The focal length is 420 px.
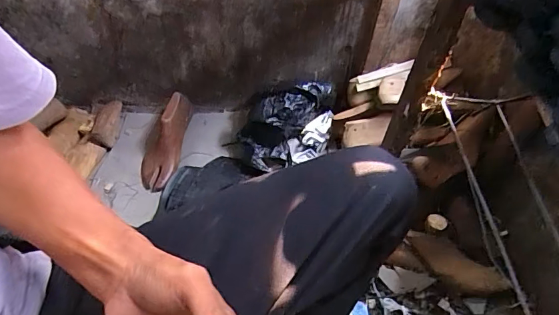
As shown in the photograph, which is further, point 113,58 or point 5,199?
point 113,58

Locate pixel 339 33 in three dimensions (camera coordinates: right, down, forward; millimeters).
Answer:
(123, -256, 856)

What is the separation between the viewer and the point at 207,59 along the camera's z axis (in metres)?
0.890

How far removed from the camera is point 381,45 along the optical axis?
0.876 m

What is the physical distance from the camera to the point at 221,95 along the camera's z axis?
3.176 ft

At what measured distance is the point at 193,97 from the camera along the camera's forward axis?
0.975m

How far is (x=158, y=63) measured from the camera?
35.87 inches

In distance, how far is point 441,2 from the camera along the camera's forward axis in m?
0.562

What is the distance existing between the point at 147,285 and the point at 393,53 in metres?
0.750

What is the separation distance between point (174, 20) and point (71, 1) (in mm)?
192

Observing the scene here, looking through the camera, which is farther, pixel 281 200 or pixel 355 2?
pixel 355 2

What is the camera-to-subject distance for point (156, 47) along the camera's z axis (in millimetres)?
877

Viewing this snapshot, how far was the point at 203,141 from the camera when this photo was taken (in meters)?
0.962

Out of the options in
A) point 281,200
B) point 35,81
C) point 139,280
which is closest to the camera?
point 139,280

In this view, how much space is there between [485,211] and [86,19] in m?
0.787

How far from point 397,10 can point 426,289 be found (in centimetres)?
53.0

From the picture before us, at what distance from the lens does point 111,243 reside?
1.079 ft

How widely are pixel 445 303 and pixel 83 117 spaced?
86.1 centimetres

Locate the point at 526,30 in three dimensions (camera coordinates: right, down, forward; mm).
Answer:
(269, -138, 452)

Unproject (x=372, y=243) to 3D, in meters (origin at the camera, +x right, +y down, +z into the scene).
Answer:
(0.096, 0.088, 0.428)

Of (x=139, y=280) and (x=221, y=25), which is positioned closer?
(x=139, y=280)

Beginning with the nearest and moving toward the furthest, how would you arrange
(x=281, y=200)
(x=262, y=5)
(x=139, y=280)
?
(x=139, y=280)
(x=281, y=200)
(x=262, y=5)

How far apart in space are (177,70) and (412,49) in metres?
0.509
